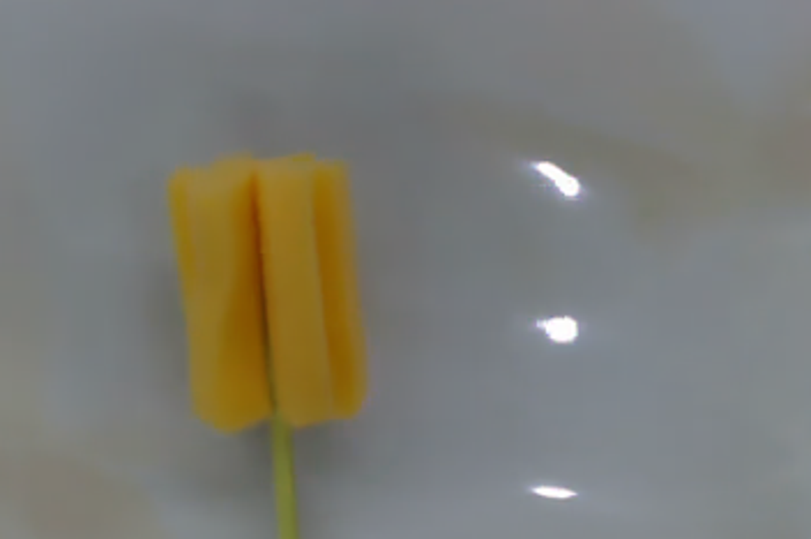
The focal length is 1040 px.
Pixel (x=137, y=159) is 0.0 inches above the work surface.
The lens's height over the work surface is 12.4 inches.
